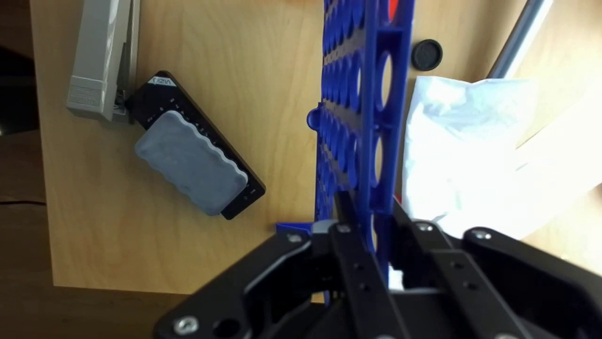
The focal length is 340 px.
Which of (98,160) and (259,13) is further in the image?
(98,160)

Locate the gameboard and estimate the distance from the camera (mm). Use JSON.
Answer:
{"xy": [388, 113], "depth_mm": 127}

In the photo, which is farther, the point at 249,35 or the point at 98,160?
the point at 98,160

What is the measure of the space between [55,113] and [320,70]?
0.923 ft

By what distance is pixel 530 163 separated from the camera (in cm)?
39.1

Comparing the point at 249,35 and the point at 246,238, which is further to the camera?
the point at 246,238

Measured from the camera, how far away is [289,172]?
0.39 metres

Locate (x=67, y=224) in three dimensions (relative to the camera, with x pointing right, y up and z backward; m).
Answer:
(-0.270, -0.060, -0.395)

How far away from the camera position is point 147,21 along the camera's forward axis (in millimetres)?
341

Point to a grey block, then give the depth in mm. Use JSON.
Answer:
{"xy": [193, 162], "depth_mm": 335}

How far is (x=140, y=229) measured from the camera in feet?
1.31

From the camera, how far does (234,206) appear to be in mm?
364

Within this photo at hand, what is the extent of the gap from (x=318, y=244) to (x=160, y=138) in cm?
25.3

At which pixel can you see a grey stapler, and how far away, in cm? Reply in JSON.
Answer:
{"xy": [96, 59], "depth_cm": 30.1}

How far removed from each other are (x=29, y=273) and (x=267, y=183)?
4.190 feet

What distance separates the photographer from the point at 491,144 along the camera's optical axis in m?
0.37

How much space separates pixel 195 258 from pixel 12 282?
1.24m

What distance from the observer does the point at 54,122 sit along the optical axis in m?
0.36

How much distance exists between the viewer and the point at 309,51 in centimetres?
35.8

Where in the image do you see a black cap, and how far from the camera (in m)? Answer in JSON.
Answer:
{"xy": [427, 55], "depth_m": 0.347}

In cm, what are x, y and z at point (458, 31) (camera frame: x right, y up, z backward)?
(15.6, 14.1, -34.7)
